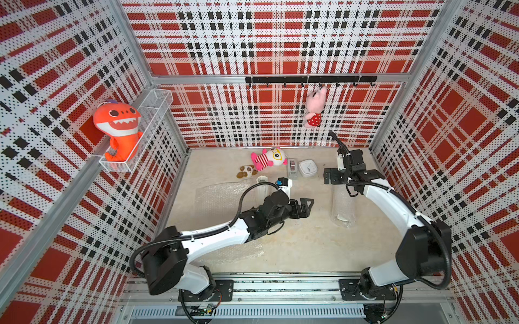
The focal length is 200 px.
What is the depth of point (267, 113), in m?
1.10
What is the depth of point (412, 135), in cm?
93.3
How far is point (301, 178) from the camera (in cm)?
111.1
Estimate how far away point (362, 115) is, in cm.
110.5
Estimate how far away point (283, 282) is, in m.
0.78
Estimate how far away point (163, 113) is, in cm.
86.4
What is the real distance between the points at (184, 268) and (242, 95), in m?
0.82
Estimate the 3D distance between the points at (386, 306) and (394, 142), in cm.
78.1
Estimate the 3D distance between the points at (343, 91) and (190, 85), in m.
0.75
